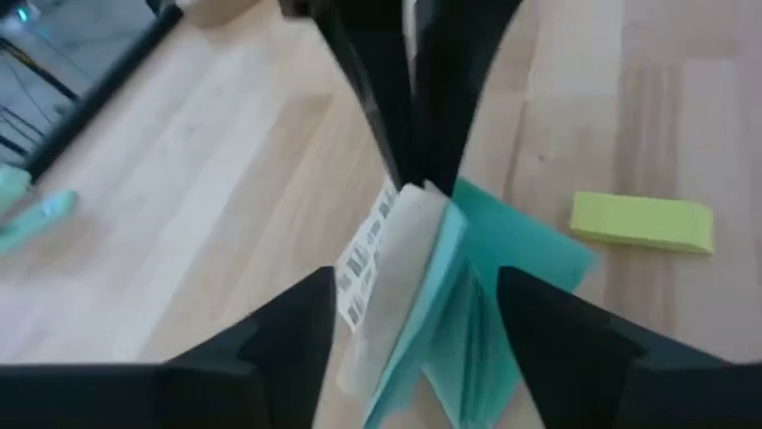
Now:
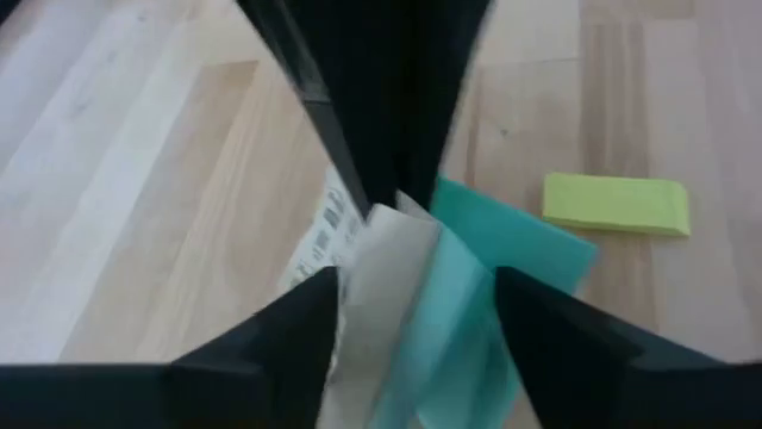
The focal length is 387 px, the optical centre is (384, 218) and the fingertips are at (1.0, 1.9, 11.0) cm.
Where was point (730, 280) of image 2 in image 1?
[753, 298]
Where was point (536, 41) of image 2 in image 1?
[579, 79]
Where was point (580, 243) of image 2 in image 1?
[584, 249]
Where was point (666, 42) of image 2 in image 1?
[703, 81]
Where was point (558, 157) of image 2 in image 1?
[592, 182]
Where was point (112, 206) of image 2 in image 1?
[204, 210]
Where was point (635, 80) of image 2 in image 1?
[670, 115]
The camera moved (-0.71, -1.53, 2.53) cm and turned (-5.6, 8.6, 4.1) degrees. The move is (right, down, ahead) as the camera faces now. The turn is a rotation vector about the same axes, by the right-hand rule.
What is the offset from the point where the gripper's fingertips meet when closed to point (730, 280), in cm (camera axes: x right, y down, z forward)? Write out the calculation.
Match in image 1: (753, 298)
Lens distortion: small
Corrected for the turn = (753, 298) rotated by (5.6, -8.6, -4.1) degrees = (655, 231)
Shift in x = 655 - 730 = -75 px
Pixels from centre = 655 - 384 = 271 px
Depth = (focal length · move right - pixels from centre · move ahead) / shift = (387 · (-0.71) - 271 · 2.53) / (-75) = (-274.77 - 685.63) / (-75) = -960.4 / (-75) = 12.8 cm
Right of the camera ≈ 11.6 cm
Down from the camera ≈ 2.1 cm
Offset = (right, down, depth) - fingertips = (11.6, 2.1, 12.8) - (1.0, 1.9, 11.0) = (10.6, 0.2, 1.8) cm
Would the fingertips close on that exact spot? no
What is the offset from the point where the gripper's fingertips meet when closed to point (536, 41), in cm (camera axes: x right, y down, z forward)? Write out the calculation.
Match in image 1: (579, 79)
Lens distortion: small
Corrected for the turn = (579, 79) rotated by (5.6, -8.6, -4.1) degrees = (506, 33)
Shift in x = 506 - 536 = -30 px
Pixels from centre = 506 - 384 = 122 px
Depth = (focal length · move right - pixels from centre · move ahead) / shift = (387 · (-0.71) - 122 · 2.53) / (-30) = (-274.77 - 308.66) / (-30) = -583.43 / (-30) = 19.4 cm
Right of the camera ≈ 7.8 cm
Down from the camera ≈ -9.0 cm
Offset = (right, down, depth) - fingertips = (7.8, -9.0, 19.4) - (1.0, 1.9, 11.0) = (6.8, -10.9, 8.4) cm
Would the fingertips close on that exact spot? no
